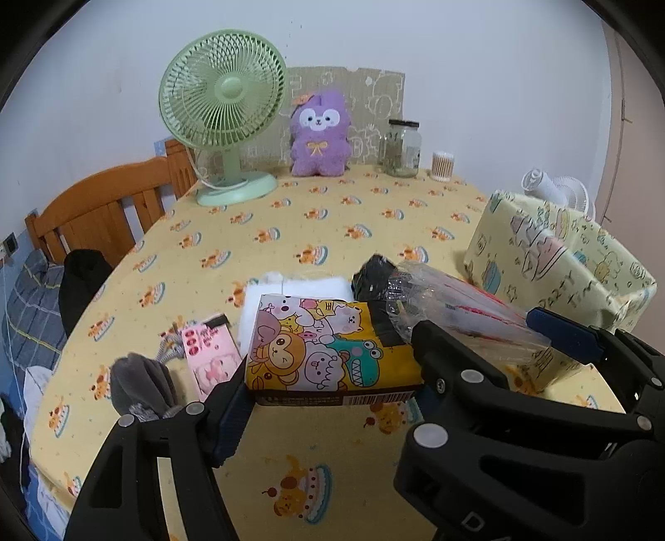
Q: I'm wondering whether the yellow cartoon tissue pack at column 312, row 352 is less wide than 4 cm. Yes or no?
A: No.
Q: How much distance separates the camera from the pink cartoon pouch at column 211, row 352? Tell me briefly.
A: Close to 17.1 cm.
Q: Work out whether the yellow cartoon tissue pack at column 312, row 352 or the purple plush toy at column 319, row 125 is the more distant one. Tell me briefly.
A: The purple plush toy is the more distant one.
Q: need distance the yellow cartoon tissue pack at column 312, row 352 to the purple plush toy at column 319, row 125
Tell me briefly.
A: I get 54.4 cm.
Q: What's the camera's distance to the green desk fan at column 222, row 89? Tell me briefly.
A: About 26.0 cm from the camera.
